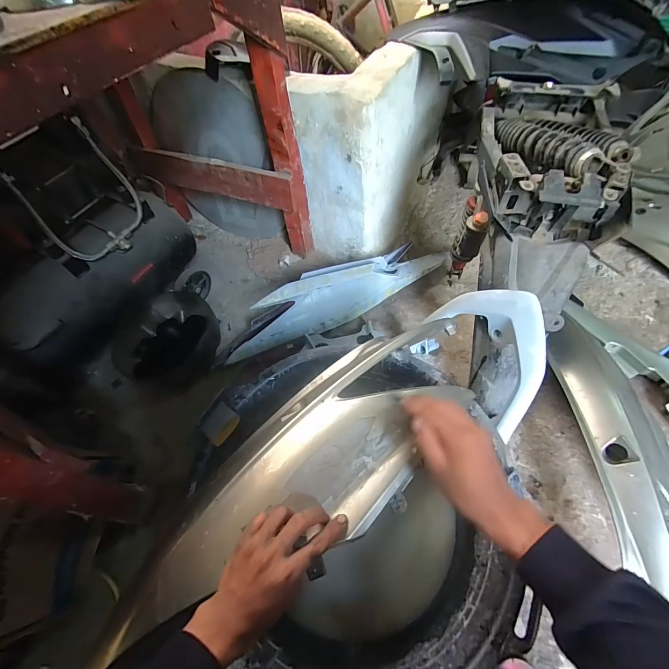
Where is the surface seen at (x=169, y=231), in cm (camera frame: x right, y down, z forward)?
(-41.5, -25.9, 83.3)

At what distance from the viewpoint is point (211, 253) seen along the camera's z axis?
109.9 cm

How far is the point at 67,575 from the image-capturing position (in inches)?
21.79

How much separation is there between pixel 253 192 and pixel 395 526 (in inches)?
32.17

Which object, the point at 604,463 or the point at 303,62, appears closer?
the point at 604,463

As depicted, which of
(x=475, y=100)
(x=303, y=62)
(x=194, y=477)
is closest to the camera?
(x=194, y=477)

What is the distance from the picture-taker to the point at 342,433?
1.392 feet

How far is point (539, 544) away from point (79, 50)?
2.145 feet

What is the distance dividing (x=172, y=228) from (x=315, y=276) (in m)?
0.386

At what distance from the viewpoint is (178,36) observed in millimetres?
432

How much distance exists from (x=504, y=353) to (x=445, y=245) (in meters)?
0.502

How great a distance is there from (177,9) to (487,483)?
65.6cm

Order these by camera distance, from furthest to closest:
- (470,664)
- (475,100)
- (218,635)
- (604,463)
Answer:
(475,100) → (604,463) → (470,664) → (218,635)

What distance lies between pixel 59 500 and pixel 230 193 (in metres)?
0.762

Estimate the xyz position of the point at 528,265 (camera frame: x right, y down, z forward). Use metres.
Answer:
(0.349, -0.124, 0.595)

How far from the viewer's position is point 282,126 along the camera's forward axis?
2.303ft

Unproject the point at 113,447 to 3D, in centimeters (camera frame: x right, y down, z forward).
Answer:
(-51.1, 26.0, 76.4)

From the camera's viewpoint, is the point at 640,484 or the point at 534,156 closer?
the point at 640,484

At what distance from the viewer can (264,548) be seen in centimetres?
33.4

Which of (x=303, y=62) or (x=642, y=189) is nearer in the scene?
(x=642, y=189)

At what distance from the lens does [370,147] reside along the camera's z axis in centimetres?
71.8

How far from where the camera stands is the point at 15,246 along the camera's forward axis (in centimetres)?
63.6

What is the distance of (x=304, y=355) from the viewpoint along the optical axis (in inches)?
22.95
